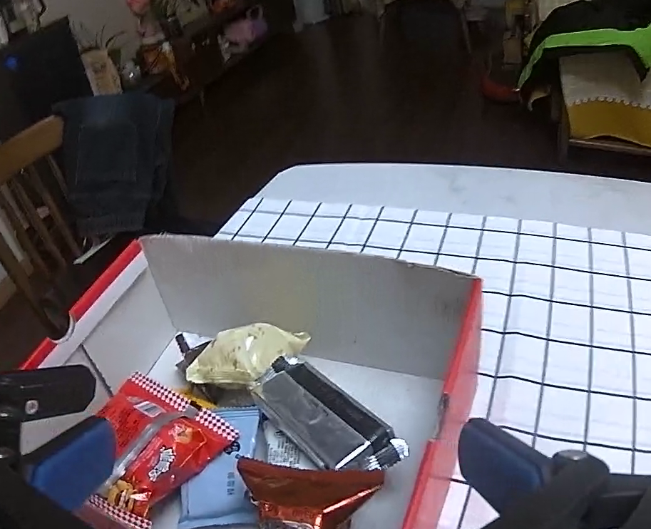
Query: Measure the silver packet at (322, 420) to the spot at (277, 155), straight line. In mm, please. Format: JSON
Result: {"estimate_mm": 2108}
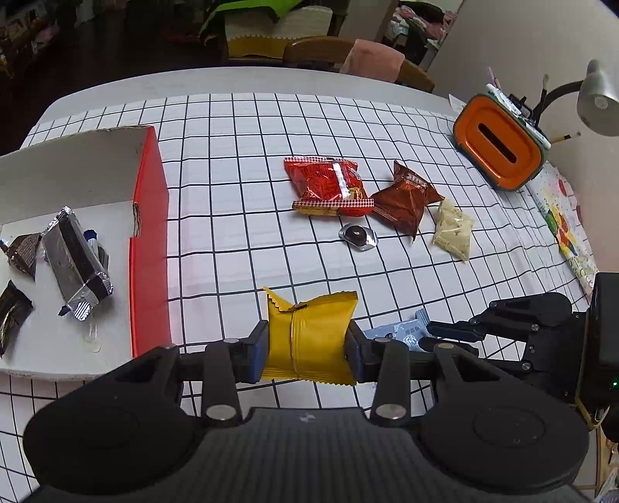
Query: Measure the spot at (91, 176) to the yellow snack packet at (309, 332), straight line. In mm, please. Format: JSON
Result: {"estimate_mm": 284}
